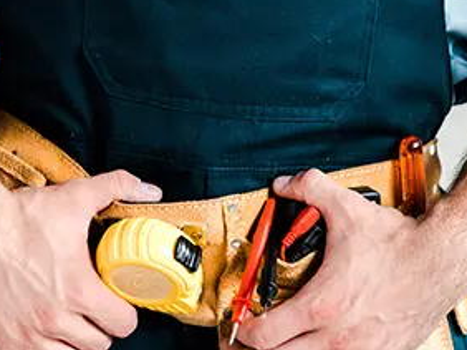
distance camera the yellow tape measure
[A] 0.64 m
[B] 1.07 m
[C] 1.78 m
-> [B] 1.07 m
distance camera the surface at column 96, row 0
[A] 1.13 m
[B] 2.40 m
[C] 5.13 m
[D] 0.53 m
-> [A] 1.13 m
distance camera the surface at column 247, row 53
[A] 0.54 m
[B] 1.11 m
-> [B] 1.11 m
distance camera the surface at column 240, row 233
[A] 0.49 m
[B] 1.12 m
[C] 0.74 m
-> [B] 1.12 m
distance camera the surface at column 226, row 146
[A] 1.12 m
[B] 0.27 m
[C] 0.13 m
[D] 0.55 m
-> [A] 1.12 m
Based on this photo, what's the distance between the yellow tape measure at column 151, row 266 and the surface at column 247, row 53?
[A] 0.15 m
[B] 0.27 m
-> [A] 0.15 m
